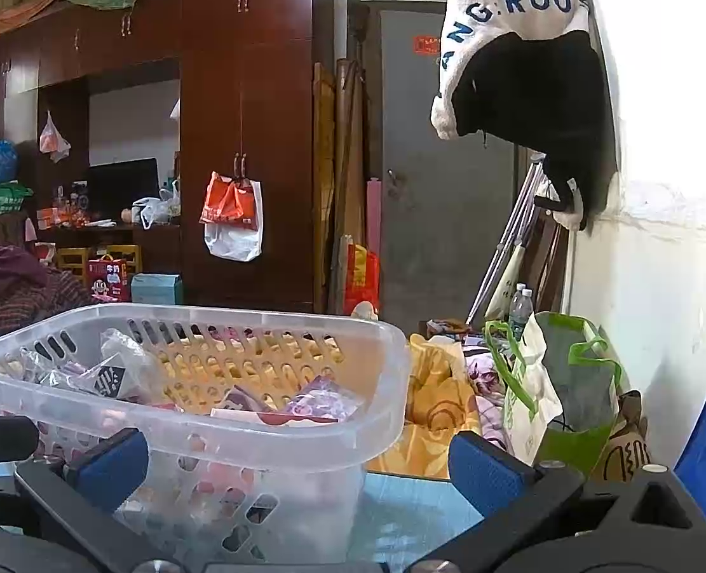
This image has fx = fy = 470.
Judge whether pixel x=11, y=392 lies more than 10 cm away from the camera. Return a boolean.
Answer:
true
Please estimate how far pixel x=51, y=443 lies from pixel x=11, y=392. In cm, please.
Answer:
approximately 3.9 cm
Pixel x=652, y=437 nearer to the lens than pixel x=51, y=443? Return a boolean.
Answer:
false
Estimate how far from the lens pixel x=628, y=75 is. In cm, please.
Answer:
approximately 93.8 cm
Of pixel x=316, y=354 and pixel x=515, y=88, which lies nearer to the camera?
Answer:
pixel x=316, y=354
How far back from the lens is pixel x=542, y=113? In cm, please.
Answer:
approximately 114.4 cm
